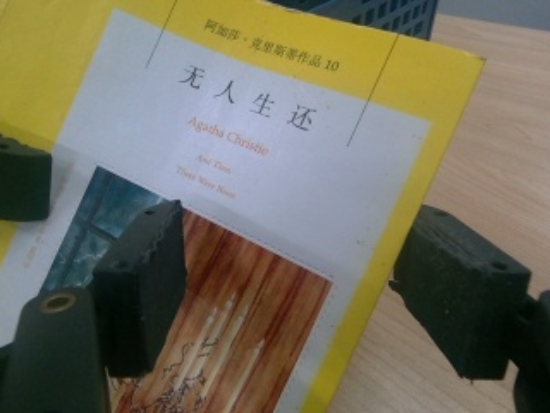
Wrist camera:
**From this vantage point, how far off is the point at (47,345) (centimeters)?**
About 5.2 centimeters.

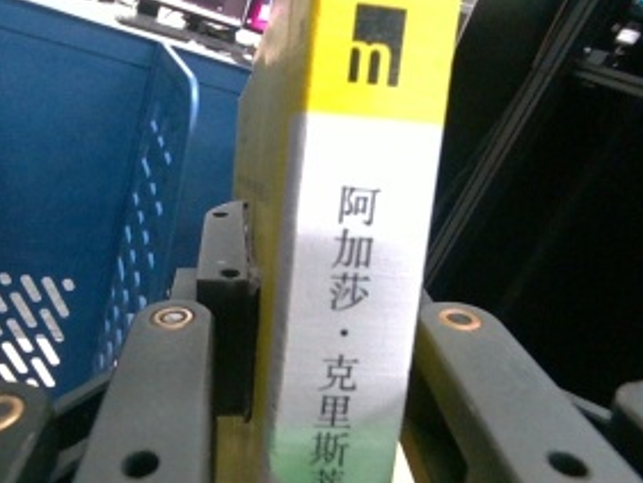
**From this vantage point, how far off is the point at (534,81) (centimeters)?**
About 146.7 centimeters.

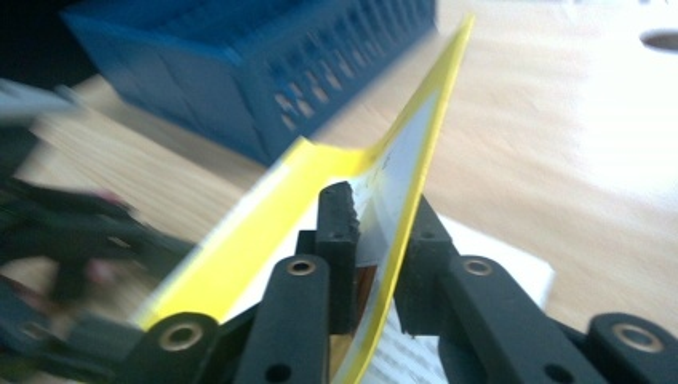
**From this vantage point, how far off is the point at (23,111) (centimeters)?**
About 15.2 centimeters.

